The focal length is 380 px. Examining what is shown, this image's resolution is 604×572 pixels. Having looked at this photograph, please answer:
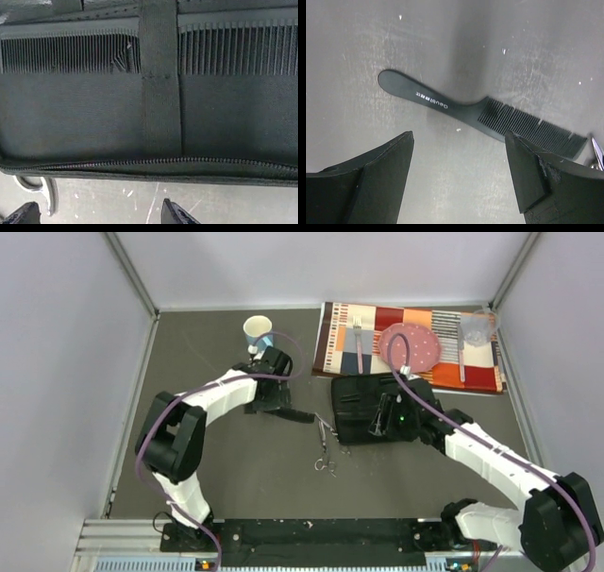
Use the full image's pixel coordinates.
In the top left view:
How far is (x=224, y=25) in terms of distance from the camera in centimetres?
18.0

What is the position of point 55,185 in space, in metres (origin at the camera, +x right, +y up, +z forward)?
(-0.061, -0.048, 0.238)

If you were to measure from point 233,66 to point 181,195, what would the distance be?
0.251 ft

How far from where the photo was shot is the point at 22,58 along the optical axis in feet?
0.700

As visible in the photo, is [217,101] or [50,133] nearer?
[217,101]

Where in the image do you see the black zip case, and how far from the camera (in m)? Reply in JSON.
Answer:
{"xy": [187, 117], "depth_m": 0.191}

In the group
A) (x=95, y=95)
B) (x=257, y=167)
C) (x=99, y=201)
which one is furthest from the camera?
(x=99, y=201)

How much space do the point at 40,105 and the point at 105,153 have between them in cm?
4.8

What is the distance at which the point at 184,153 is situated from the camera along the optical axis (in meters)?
0.192

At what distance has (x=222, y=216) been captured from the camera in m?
0.207

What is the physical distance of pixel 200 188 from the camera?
20.9 centimetres

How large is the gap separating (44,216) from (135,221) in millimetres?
66

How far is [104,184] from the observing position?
22.6cm

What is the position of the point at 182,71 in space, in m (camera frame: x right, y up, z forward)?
(0.016, 0.019, 0.189)

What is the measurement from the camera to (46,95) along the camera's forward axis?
0.212 metres

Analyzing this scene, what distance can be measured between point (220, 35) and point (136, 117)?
5.6cm

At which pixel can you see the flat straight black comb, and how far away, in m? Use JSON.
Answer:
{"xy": [187, 45], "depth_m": 0.187}

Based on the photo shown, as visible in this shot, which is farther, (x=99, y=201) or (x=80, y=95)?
(x=99, y=201)

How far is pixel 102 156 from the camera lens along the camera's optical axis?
20.5 centimetres
